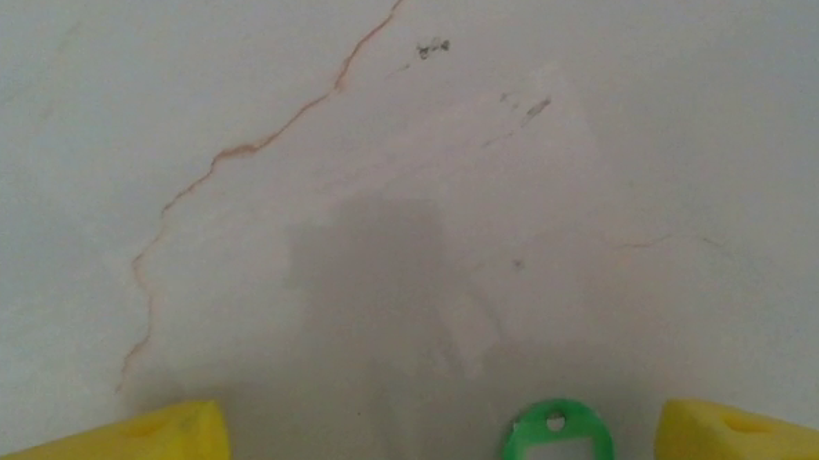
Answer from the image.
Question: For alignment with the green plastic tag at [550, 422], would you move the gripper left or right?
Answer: To grasp the green plastic tag at [550, 422], the jaws have to slide right.

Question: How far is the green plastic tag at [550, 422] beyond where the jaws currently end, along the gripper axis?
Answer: Looking down the gripper's axis, the fingertips are behind the green plastic tag at [550, 422] by 0.007 m.

